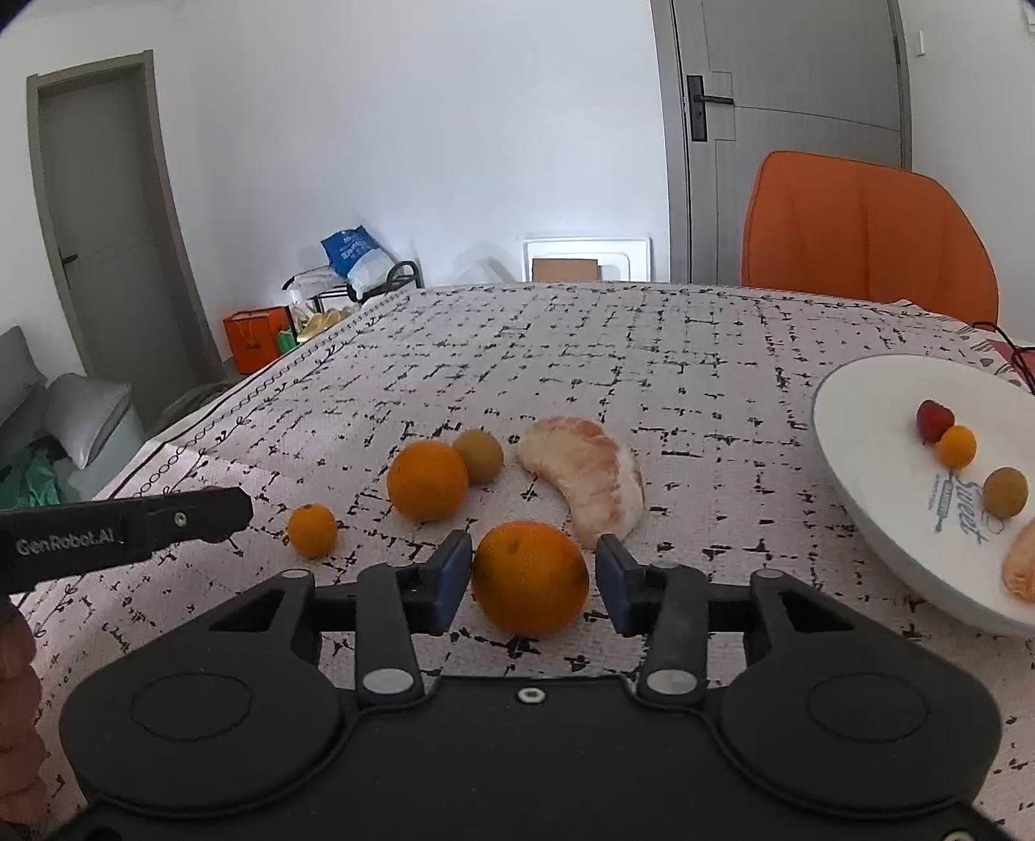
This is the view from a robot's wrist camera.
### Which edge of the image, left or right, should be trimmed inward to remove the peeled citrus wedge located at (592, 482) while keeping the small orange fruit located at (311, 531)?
right

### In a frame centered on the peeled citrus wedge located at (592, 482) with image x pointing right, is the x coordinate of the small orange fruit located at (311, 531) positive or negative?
negative

